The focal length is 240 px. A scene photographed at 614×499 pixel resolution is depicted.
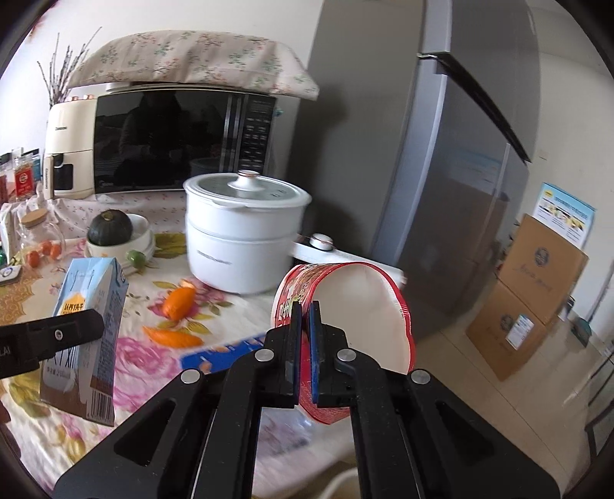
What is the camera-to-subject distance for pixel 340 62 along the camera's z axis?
52.0 centimetres

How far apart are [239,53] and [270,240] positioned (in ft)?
1.388

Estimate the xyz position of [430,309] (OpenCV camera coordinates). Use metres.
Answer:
(0.389, 0.184, 0.654)

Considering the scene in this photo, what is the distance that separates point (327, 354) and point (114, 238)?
17.97 inches

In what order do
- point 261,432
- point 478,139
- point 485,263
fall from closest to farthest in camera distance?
point 261,432 < point 478,139 < point 485,263

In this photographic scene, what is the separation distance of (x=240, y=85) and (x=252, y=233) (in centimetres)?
34.1

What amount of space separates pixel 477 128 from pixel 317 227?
1.666 feet

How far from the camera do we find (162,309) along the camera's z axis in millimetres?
330

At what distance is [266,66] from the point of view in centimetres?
40.1

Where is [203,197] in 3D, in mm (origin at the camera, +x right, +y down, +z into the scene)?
(-156, -80, 328)

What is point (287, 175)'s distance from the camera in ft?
2.853

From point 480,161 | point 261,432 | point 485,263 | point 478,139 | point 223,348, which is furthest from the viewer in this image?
point 485,263

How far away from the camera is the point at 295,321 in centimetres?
10.2

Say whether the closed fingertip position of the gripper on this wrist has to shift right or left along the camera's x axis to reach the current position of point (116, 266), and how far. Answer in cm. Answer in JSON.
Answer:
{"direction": "left", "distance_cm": 14.1}

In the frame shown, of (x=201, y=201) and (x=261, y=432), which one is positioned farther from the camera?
(x=201, y=201)

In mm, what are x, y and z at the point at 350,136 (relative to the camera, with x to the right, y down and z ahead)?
(106, -277, 524)

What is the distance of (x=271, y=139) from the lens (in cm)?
52.3

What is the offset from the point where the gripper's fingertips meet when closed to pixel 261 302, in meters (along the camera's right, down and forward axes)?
(-0.081, 0.055, 0.278)

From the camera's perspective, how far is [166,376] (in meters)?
0.232

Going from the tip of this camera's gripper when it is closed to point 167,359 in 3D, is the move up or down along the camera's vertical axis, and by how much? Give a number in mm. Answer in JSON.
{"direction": "down", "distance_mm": 111}

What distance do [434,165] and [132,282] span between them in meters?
0.590

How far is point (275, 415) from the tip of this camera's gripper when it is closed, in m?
0.188

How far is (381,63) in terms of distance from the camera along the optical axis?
39.0 cm

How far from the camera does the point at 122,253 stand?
1.101ft

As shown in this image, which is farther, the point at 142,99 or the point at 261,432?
the point at 142,99

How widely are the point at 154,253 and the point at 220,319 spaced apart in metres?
0.253

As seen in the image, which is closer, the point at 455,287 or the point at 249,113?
the point at 249,113
